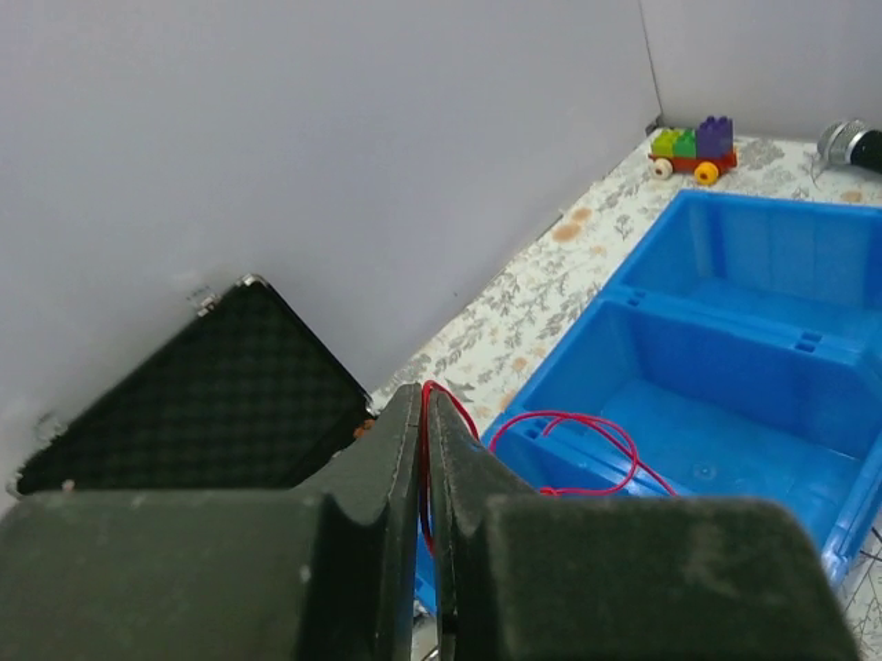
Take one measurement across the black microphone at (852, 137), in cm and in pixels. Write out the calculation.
True size ≈ 4.8 cm
Edges: (848, 163), (856, 119)
Size in pixels = √((856 - 848)² + (163 - 119)²) = 45 px
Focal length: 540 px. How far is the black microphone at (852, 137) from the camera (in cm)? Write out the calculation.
Distance = focal length × true size / size in pixels = 540 × 4.8 / 45 = 57.6 cm
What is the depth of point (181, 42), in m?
0.48
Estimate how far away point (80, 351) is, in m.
0.52
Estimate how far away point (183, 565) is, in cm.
3.1
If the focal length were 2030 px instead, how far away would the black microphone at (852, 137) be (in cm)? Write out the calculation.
Distance = focal length × true size / size in pixels = 2030 × 4.8 / 45 = 216.5 cm
